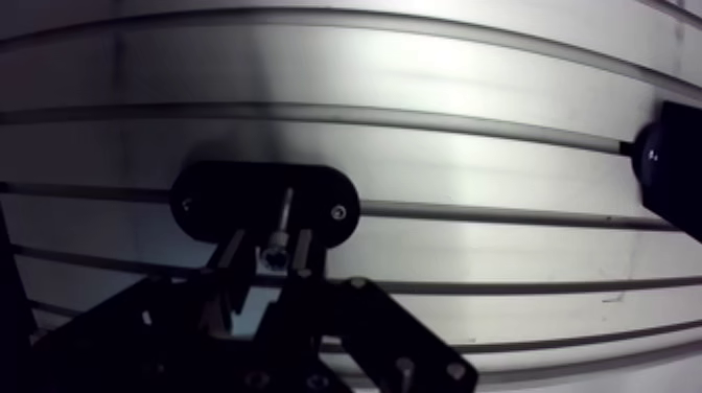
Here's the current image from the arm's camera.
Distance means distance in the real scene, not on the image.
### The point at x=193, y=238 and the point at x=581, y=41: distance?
24.6 cm

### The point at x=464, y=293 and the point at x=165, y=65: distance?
22.2 cm

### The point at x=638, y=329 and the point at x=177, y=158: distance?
37.1 cm

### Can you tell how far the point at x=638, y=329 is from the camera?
26.2 cm

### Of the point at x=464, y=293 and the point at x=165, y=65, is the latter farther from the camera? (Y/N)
N

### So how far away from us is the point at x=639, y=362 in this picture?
26.7 cm

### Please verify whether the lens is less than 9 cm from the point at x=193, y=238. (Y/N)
N

